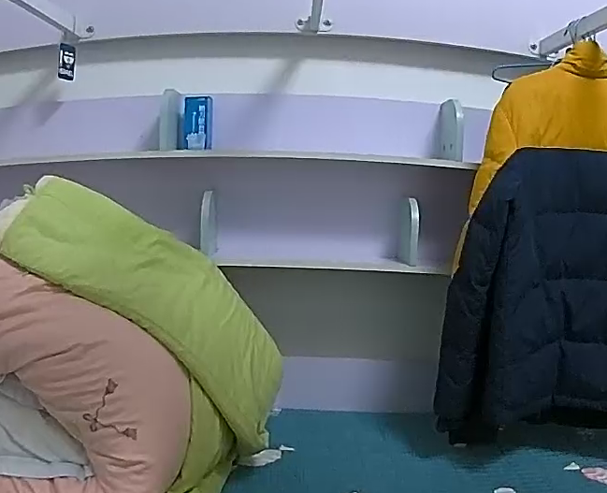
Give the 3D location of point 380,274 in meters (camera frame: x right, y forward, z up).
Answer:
(0.177, 1.329, -0.063)

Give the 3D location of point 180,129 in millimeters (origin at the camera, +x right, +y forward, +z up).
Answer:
(-262, 1211, 258)

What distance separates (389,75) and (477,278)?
1.827 ft

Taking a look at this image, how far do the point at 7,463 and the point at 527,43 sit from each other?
1372 millimetres

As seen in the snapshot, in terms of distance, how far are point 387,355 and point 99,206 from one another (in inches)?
29.59

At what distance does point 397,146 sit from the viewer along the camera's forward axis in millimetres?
1280

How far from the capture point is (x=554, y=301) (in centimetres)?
101.0

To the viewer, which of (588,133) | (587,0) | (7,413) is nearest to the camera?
(7,413)

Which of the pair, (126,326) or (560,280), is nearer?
(126,326)

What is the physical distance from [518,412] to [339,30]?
0.890m

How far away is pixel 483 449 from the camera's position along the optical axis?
3.738 ft

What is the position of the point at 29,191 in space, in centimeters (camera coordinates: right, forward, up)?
(-46.9, 91.6, 11.0)

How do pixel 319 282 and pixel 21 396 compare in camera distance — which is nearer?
pixel 21 396

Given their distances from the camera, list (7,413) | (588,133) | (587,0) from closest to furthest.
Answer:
(7,413), (588,133), (587,0)

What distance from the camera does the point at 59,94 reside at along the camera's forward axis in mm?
1261

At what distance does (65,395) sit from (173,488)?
226mm

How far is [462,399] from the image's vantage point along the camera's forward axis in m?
1.033

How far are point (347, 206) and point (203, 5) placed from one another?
0.567m

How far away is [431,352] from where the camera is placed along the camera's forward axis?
134.4cm

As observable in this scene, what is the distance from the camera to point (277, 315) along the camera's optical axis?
1334 mm

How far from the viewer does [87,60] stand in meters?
1.257

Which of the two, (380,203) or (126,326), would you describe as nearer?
(126,326)

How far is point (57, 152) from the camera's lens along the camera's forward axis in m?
1.261
